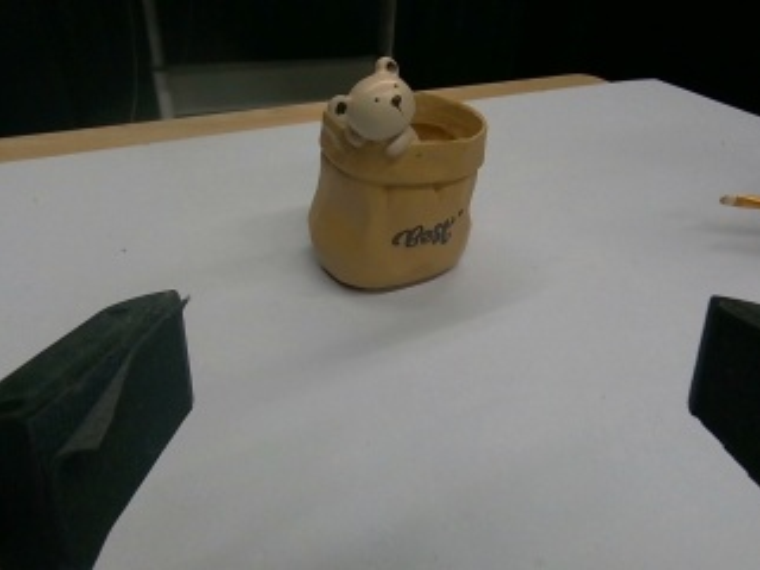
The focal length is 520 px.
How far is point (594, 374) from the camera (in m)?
0.224
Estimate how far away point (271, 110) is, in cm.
50.4
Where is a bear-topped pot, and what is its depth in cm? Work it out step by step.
Location: (393, 200)
Edges: (319, 180), (469, 202)
Size in pixels = sqrt((469 - 319)^2 + (202 - 180)^2) = 152 px
Physical size ≈ 7.2 cm
Distance = focal length * physical size / size in pixels = 520 * 7.2 / 152 = 24.6 cm
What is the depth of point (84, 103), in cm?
147.7
